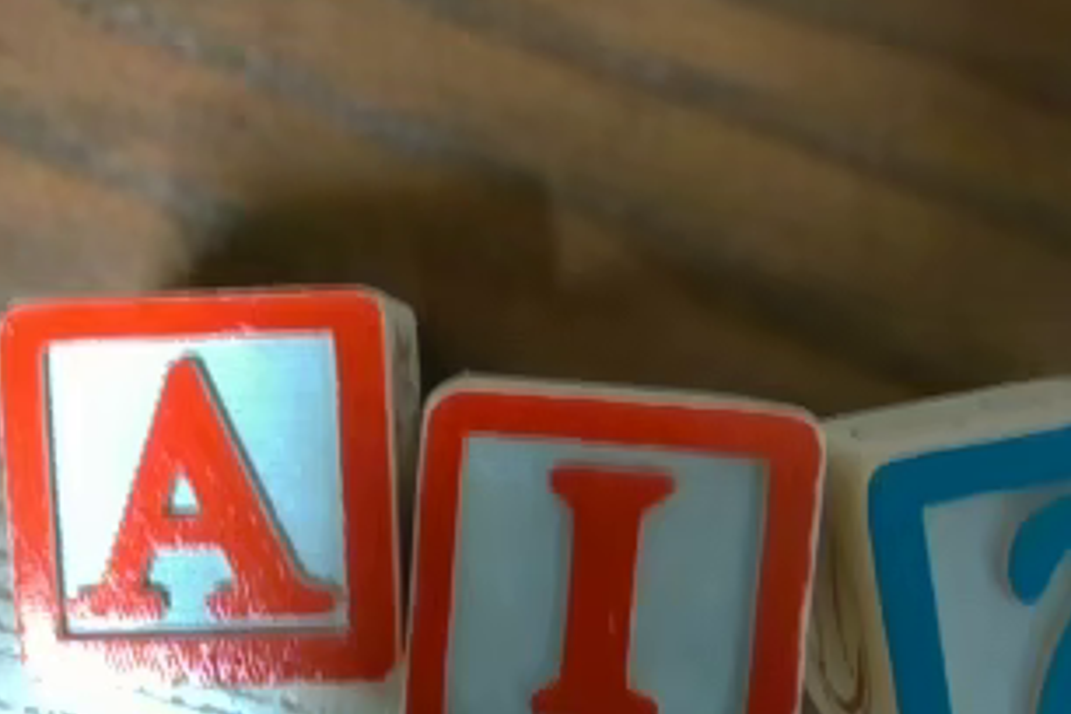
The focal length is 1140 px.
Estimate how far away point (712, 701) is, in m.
0.085
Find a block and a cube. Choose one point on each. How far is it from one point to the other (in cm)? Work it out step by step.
Block: at (614, 502), depth ≈ 8.4 cm
Cube: at (208, 411), depth ≈ 8.5 cm
Difference in the image plane ≈ 3.1 cm
Depth difference = 8.5 - 8.4 = 0.1 cm
Straight-line distance = sqrt(difference in the image plane^2 + depth difference^2) = sqrt(3.1^2 + 0.1^2) = 3.1 cm
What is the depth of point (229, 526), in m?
0.085
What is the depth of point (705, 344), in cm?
11.3
